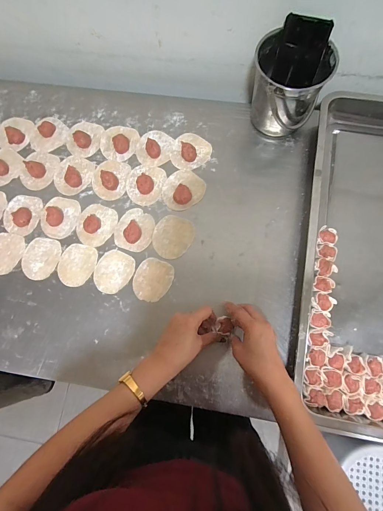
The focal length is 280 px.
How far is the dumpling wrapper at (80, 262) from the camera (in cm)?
52.7
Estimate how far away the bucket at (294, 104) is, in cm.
52.8
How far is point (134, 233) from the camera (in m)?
0.517
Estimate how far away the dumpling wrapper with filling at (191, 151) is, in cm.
56.6
